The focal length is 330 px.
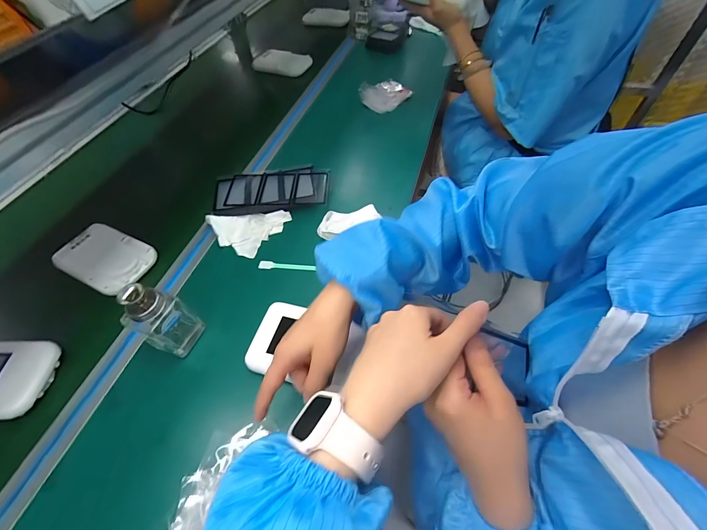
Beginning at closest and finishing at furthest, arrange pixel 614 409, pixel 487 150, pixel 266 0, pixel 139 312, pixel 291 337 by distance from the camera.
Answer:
pixel 614 409
pixel 291 337
pixel 139 312
pixel 487 150
pixel 266 0

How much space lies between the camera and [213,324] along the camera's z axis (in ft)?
1.562

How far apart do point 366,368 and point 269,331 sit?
0.730ft

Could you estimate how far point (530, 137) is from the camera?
615 millimetres

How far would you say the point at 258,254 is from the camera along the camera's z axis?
21.09 inches

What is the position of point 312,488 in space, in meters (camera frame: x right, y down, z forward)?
(-0.022, 0.117, 0.171)

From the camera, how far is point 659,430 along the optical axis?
0.200m

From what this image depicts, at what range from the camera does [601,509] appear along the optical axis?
202 millimetres

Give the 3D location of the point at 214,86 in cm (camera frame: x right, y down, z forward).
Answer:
(-50.1, -64.3, 117.7)

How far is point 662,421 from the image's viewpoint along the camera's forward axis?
7.81 inches

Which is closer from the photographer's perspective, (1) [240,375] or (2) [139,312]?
(2) [139,312]

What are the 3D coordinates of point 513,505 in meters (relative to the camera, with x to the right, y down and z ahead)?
(0.113, 0.170, 0.231)

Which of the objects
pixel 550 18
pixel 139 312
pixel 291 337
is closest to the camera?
pixel 291 337

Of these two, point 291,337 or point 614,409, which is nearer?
point 614,409

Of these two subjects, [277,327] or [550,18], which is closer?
[277,327]

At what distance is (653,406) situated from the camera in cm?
20.5

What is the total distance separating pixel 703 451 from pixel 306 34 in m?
1.390

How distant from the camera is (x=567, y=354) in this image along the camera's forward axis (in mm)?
257

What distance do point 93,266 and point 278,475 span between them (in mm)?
512

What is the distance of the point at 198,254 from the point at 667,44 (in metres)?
1.328

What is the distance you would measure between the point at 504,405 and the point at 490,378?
21 millimetres

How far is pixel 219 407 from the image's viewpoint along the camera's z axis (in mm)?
453

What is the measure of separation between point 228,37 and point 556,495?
1.415 metres
